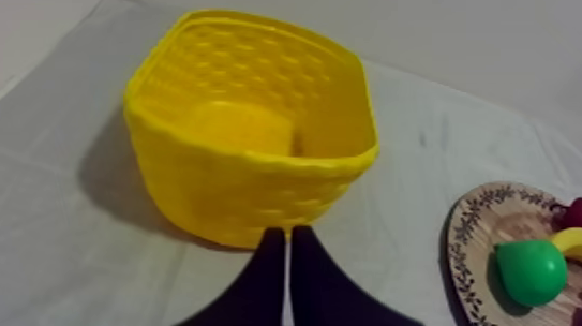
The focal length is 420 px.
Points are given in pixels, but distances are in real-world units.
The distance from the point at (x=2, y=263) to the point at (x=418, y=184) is 16.9 inches.
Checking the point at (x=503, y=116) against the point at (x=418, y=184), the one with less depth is the point at (x=418, y=184).
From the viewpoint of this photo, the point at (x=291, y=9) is 26.0 inches away.
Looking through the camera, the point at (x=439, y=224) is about 16.7 inches away.
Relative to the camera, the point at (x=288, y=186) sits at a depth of 10.8 inches.
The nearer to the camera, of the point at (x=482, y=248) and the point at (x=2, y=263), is the point at (x=2, y=263).
